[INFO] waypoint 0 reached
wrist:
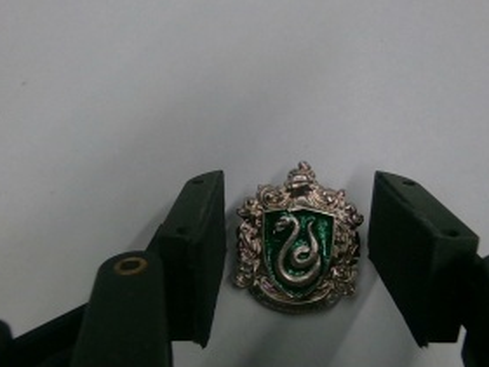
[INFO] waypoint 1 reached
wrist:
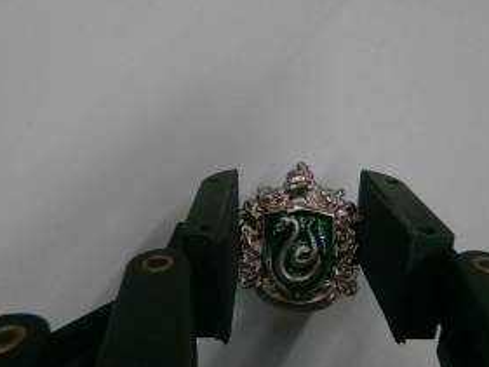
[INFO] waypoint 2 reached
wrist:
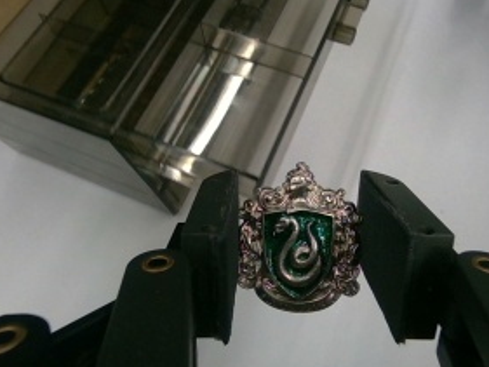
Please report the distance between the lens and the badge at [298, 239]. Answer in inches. It's roughly 3 inches from the lens.
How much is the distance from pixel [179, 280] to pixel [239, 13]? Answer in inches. Just about 8 inches.
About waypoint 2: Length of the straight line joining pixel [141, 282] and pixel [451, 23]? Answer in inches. They're about 13 inches apart.
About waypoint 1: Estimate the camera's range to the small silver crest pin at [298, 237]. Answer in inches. Roughly 3 inches from the viewpoint.
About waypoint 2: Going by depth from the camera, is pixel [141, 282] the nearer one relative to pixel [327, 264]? Yes
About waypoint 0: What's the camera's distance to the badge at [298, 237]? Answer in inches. Roughly 4 inches.
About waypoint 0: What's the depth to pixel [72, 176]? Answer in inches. Roughly 5 inches.
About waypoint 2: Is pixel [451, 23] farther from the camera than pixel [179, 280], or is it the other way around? Pixel [451, 23] sits farther back.
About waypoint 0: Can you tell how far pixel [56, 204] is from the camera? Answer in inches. 5 inches from the camera.
